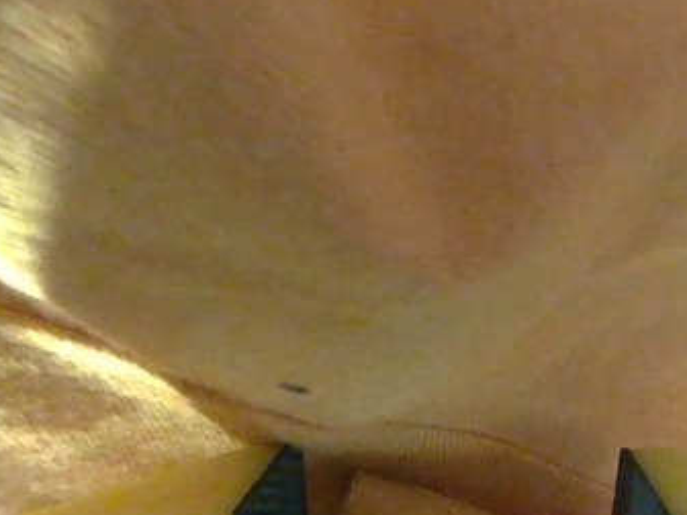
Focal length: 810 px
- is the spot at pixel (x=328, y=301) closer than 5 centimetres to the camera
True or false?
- False
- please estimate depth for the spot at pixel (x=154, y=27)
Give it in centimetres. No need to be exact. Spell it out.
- Seven centimetres
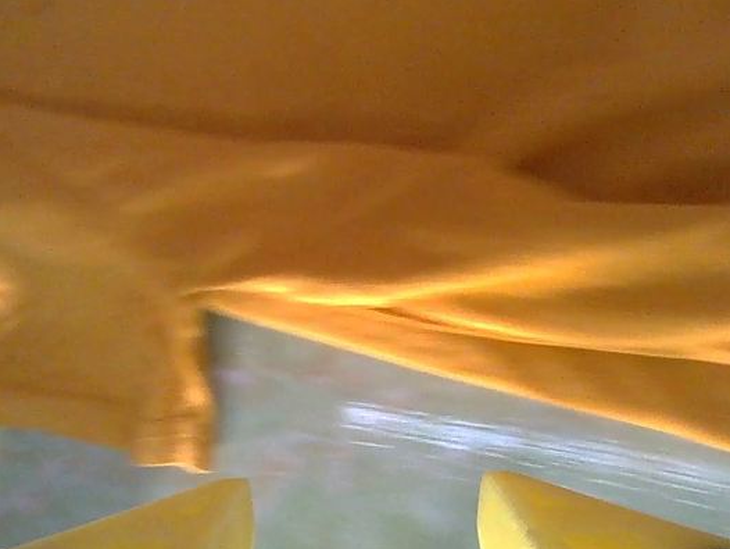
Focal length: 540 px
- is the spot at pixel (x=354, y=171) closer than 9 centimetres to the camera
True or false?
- False
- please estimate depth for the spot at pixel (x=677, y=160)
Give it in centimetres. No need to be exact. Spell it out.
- Thirteen centimetres
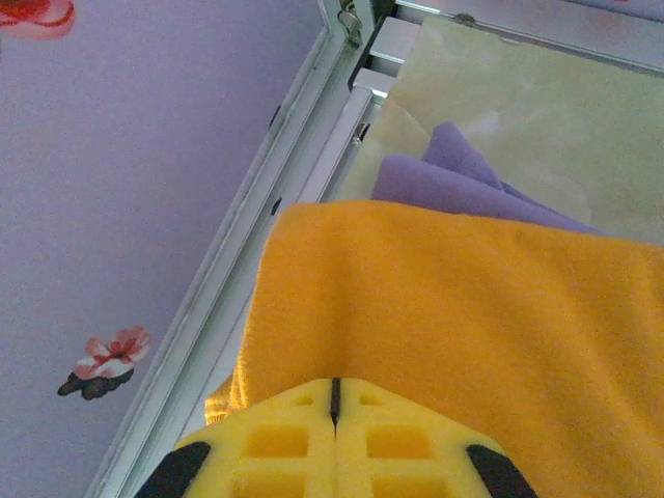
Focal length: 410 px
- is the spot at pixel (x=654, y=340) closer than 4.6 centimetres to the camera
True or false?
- False
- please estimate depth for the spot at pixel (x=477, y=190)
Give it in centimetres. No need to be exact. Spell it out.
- Thirteen centimetres
